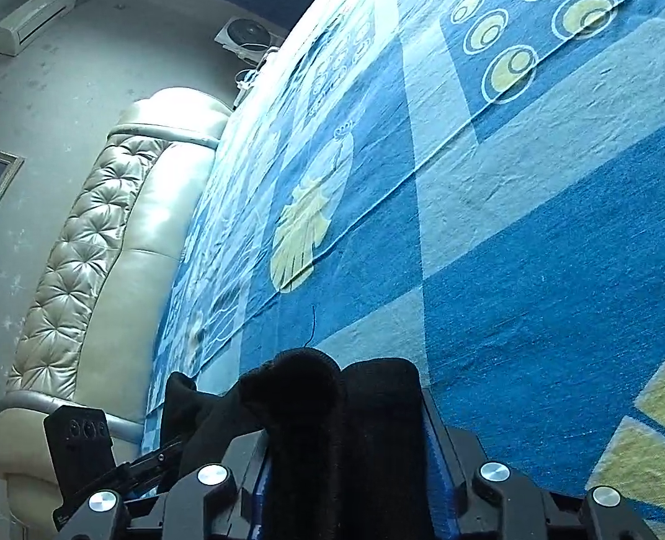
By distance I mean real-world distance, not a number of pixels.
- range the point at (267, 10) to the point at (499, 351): 121.2 in.
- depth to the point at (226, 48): 86.7 in.
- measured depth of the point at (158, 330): 47.4 in.
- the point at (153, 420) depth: 34.0 in.
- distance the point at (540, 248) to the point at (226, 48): 107.2 in.
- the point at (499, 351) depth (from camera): 3.6 in.
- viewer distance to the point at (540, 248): 3.5 in.
